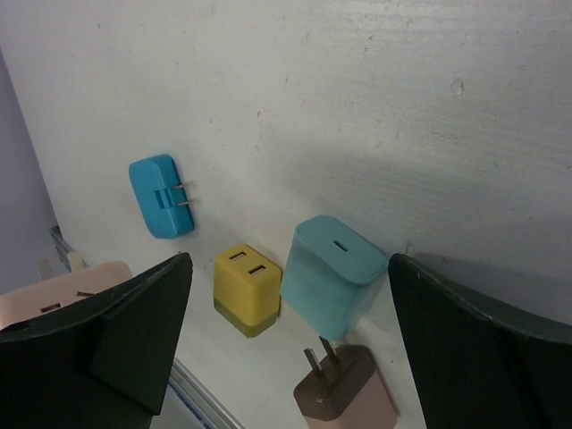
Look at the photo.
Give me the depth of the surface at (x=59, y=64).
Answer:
36.1 cm
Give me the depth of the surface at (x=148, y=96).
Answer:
25.7 cm
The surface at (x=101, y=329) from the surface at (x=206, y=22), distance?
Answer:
17.1 cm
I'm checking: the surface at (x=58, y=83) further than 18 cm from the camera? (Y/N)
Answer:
Y
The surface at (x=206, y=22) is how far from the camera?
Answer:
18.9 cm
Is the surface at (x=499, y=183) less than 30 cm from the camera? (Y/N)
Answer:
Y
